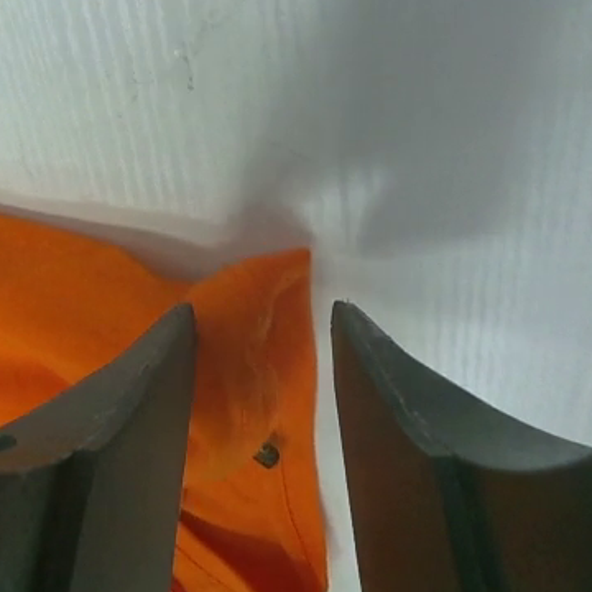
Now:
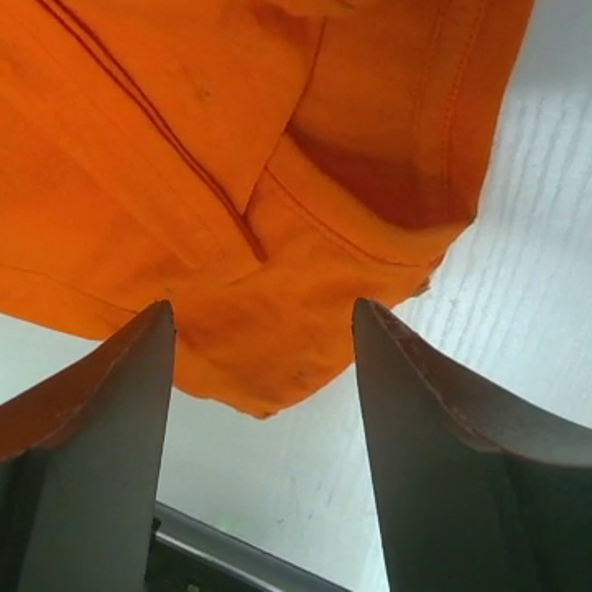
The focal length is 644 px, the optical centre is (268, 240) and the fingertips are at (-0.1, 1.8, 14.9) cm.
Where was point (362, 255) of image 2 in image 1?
out of view
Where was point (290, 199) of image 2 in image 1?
[195, 565]
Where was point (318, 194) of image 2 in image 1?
[213, 564]
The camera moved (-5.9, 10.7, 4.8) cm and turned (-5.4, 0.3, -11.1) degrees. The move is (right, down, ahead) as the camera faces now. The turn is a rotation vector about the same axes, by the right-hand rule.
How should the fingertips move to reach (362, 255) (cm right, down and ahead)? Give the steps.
Match in image 1: out of view, so can't triangulate
Depth ≈ 20.1 cm
Right of the camera = (x - centre x) * depth / focal length = (362 - 268) * 20.1 / 644 = 2.9 cm
Down from the camera = (y - centre y) * depth / focal length = (255 - 240) * 20.1 / 644 = 0.5 cm
Offset = (right, down, depth) - fingertips = (2.9, 0.5, 20.1) - (-0.1, 1.8, 14.9) = (3.0, -1.3, 5.2) cm
Between the fingers? no
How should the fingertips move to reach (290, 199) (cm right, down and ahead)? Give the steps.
Match in image 1: (195, 565)
Lens distortion: small
With the camera's turn undone = (195, 565) rotated by (5.4, -0.3, 11.1) degrees = (141, 473)
Parallax in y = 473 - 199 = 274 px
Pixels from centre = 473 - 240 = 233 px
Depth = (focal length * move down - pixels from centre * move ahead) / parallax = (644 * 10.7 - 233 * 4.8) / 274 = (6890.8 - 1118.4) / 274 = 5772.4 / 274 = 21.1 cm
Right of the camera = (x - centre x) * depth / focal length = (290 - 268) * 21.1 / 644 = 0.7 cm
Down from the camera = (y - centre y) * depth / focal length = (199 - 240) * 21.1 / 644 = -1.3 cm
Offset = (right, down, depth) - fingertips = (0.7, -1.3, 21.1) - (-0.1, 1.8, 14.9) = (0.8, -3.1, 6.2) cm
Between the fingers? no
